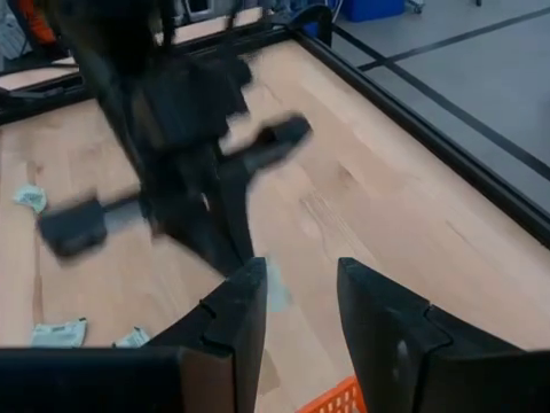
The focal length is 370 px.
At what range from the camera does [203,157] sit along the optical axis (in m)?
0.227

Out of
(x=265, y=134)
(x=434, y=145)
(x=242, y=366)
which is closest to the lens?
(x=242, y=366)

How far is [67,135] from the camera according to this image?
1.821ft

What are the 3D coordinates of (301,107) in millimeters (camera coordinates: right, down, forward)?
(41, -151, 566)

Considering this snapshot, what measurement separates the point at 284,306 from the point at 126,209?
0.628 ft

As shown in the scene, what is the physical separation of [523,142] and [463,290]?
167.2cm

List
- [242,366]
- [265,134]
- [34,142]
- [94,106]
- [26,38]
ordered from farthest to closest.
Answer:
1. [26,38]
2. [94,106]
3. [34,142]
4. [265,134]
5. [242,366]

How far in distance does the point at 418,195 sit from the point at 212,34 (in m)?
0.513

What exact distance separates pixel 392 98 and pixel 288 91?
162 mm

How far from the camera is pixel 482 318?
0.336 metres

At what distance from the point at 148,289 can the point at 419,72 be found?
2.149 meters

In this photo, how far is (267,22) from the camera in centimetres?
72.6

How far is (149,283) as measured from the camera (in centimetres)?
37.9

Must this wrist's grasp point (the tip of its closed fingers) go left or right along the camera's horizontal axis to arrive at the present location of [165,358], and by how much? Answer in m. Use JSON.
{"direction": "left", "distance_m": 0.017}

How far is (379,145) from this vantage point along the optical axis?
498 millimetres

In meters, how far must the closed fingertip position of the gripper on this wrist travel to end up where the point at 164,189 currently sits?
0.134

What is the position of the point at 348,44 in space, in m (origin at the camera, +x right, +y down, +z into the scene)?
(0.473, -1.040, 2.387)

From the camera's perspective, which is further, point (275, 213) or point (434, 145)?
point (434, 145)

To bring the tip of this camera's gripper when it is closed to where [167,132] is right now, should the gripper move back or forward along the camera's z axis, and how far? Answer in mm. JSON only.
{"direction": "forward", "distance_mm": 70}

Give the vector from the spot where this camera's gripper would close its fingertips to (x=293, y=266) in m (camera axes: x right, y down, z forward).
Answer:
(0.012, 0.043, 0.274)

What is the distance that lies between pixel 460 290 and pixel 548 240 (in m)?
0.112

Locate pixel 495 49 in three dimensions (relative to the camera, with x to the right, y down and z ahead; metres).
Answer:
(1.310, -0.930, 2.227)

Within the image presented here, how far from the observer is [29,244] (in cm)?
42.0

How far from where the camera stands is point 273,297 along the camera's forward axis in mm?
361

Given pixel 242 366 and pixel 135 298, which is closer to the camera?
pixel 242 366

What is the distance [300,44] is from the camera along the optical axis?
0.694 meters

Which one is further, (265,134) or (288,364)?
(288,364)
